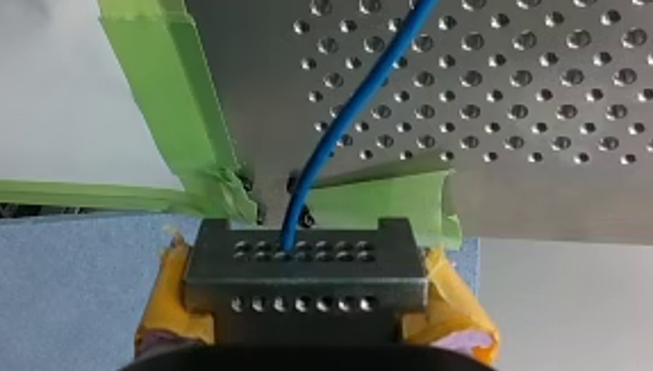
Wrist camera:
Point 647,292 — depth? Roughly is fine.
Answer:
0.54 meters
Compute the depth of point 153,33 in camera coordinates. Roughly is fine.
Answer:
0.31 meters
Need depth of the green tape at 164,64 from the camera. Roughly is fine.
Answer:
0.32 meters
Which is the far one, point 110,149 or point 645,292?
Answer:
point 645,292
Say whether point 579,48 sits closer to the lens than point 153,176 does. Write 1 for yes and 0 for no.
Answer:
1
